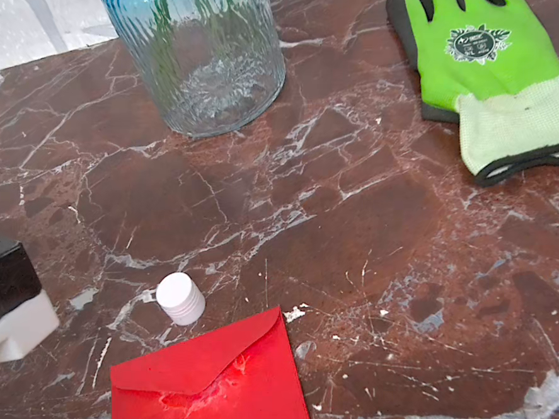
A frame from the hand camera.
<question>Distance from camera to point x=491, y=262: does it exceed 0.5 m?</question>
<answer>no</answer>
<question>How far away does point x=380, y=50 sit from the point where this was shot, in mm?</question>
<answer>approx. 400 mm</answer>
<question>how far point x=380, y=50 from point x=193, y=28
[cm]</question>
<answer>approx. 16.9 cm</answer>
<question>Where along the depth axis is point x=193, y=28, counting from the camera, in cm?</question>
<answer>approx. 32.7 cm</answer>
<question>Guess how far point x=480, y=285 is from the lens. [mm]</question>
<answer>approx. 233 mm</answer>
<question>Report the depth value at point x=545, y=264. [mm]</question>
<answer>approx. 232 mm</answer>
